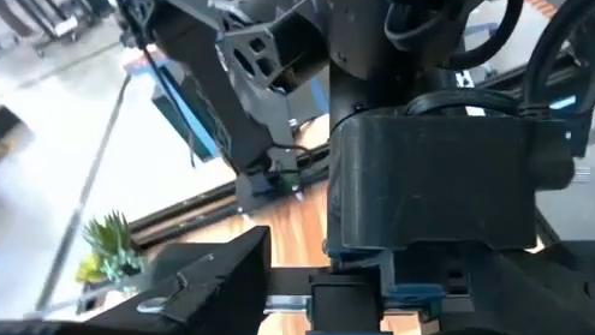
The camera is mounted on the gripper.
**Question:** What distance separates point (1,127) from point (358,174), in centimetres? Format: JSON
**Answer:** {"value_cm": 458}

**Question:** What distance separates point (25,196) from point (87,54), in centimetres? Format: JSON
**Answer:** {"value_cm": 181}

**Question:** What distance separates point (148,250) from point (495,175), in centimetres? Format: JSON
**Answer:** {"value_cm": 81}

